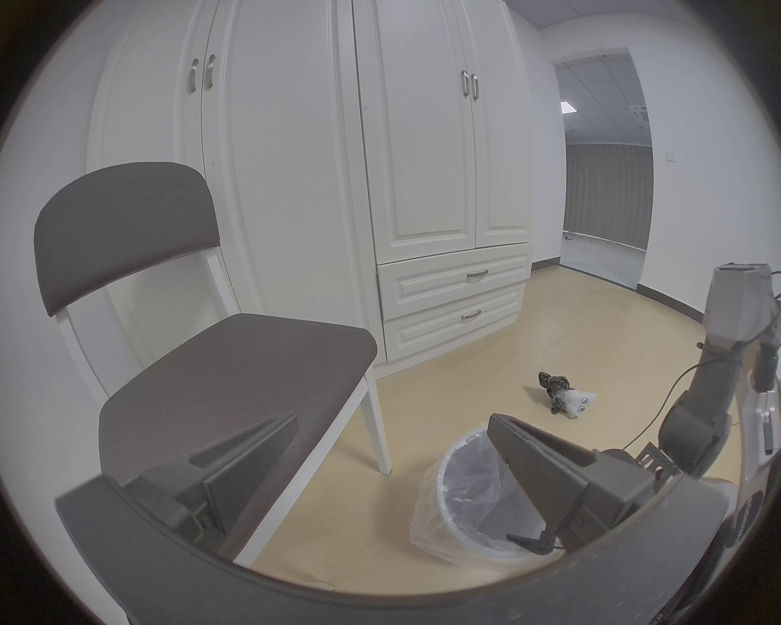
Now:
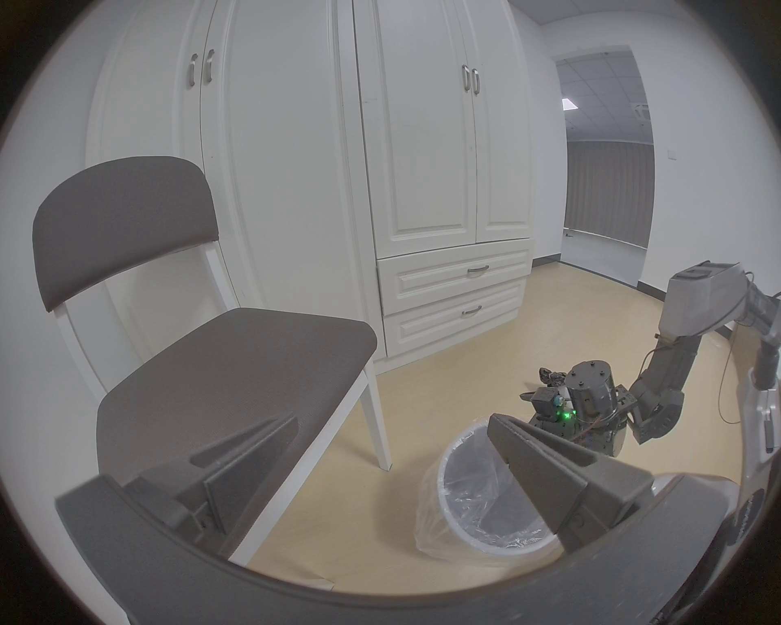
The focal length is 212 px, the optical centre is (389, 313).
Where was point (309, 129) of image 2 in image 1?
[309, 136]
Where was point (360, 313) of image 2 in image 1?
[360, 318]
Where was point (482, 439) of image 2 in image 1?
[485, 442]
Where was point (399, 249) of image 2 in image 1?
[399, 254]
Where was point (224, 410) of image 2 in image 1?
[227, 416]
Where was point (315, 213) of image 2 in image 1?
[315, 219]
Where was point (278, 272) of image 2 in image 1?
[279, 277]
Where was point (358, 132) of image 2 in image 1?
[358, 139]
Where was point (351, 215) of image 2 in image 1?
[351, 222]
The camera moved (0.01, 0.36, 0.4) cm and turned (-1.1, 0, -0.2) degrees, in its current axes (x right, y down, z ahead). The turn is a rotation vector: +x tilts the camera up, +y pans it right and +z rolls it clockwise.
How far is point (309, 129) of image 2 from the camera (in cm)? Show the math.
In image 1: (309, 136)
Lens distortion: too large to triangulate
Estimated depth: about 38.7 cm
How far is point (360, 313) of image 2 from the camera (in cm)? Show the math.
In image 1: (360, 318)
Lens distortion: small
Without the rotation = (360, 318) rotated by (1.1, 0, 0.2) degrees = (360, 314)
Parallax in y = 314 - 313 = 1 px, too small to triangulate
Estimated depth: about 65.4 cm
